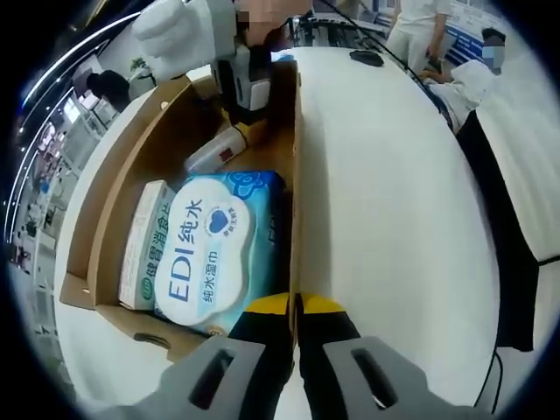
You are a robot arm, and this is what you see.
Input: camera-to-surface at (400, 178) minus camera-to-surface at (279, 256) (mm)?
Output: 48 mm
Input: camera-to-surface at (426, 171) minus camera-to-surface at (249, 105) (mm)?
Output: 44 mm
Input: camera-to-surface at (390, 129) minus camera-to-surface at (384, 213) (mm)?
Output: 51 mm
Input: Need depth of the surface at (241, 169) from the camera. I need it in mm.
Output: 209 mm
Input: distance from the surface at (390, 129) to the surface at (384, 213) (mm)?
Output: 142 mm
Input: Let me check the distance from the surface at (241, 169) to the surface at (279, 256). I need it in mm.
Output: 120 mm
